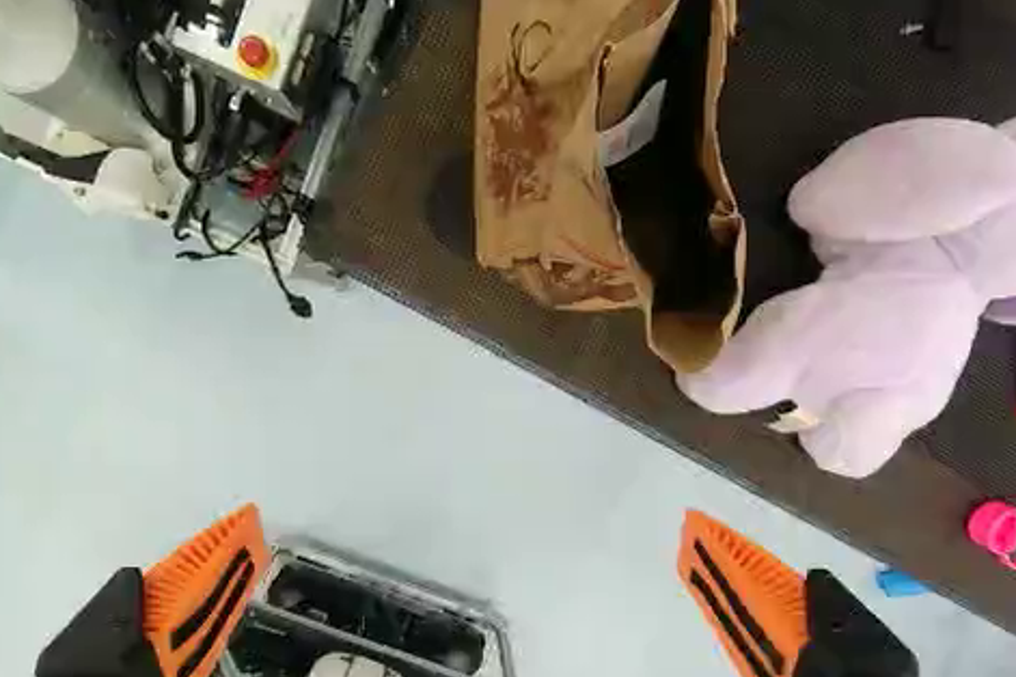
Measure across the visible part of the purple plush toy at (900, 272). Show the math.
Physical size: about 18.8 cm
Edge pixels: (821, 164), (965, 361)
Size in the image = sqrt((965 - 821)^2 + (361 - 164)^2) = 244 px
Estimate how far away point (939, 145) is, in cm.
33.9
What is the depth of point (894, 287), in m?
0.38
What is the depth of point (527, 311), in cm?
50.5
